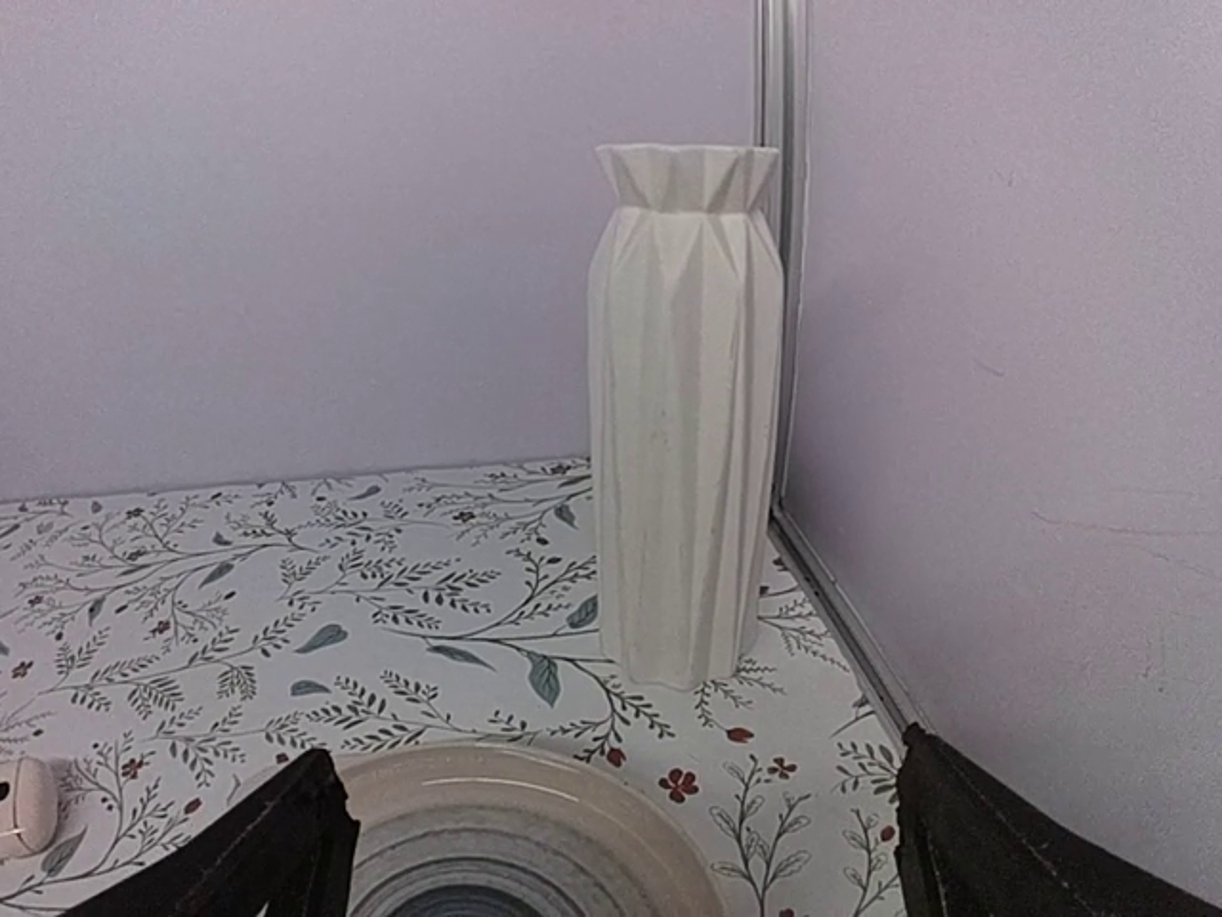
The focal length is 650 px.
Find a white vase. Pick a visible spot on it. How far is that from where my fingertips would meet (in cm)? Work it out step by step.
Where the fingertips would meet: at (622, 788), depth ≈ 9.3 cm
White vase: at (684, 276), depth ≈ 21.6 cm
Ahead = object depth - fingertip depth = 21.6 - 9.3 = 12.3 cm
Right of the fingertips ≈ 2.3 cm
Down from the fingertips ≈ -11.3 cm
Straight-line distance = sqrt(ahead^2 + right^2 + down^2) = sqrt(12.3^2 + 2.3^2 + (-11.3)^2) = 16.9 cm
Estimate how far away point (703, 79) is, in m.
0.42
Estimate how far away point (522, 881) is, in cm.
19.9
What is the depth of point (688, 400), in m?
0.23
